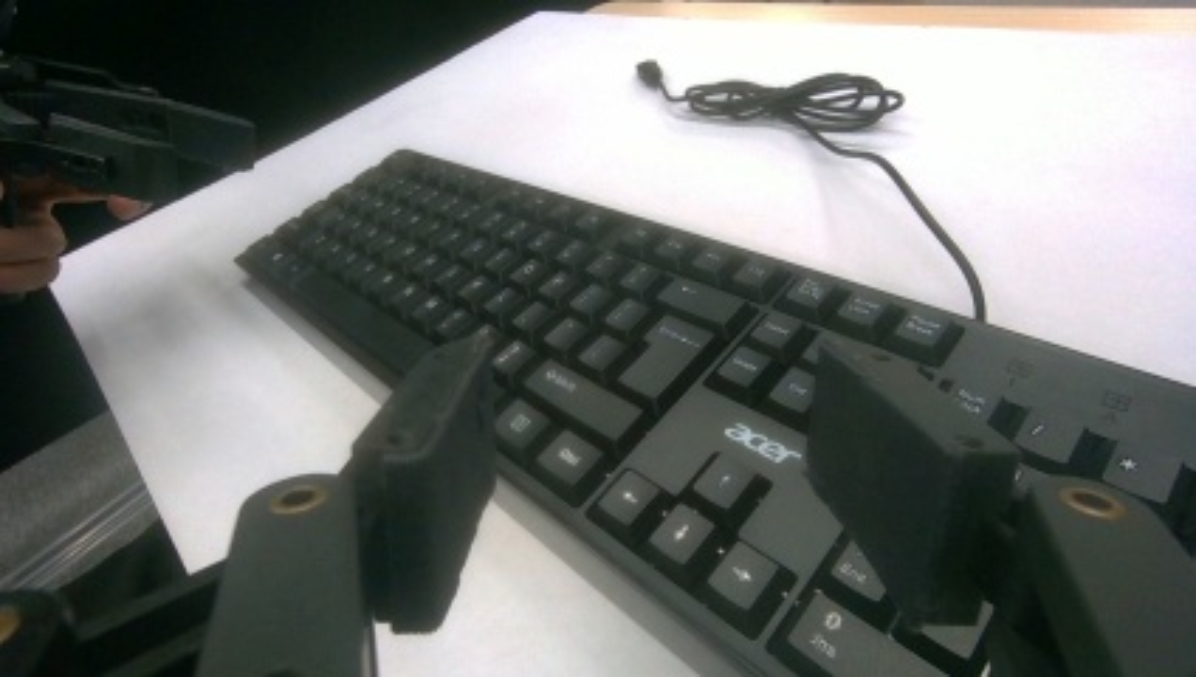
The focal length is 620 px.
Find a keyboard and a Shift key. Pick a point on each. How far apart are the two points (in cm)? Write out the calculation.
Keyboard: at (658, 328), depth ≈ 21.8 cm
Shift key: at (605, 416), depth ≈ 19.6 cm
Difference across the image ≈ 3.4 cm
Depth difference = 21.8 - 19.6 = 2.2 cm
Total distance = √(difference across the image² + depth difference²) = √(3.4² + 2.2²) = 4.0 cm
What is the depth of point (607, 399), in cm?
20.1
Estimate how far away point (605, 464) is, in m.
0.186
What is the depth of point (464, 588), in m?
0.187
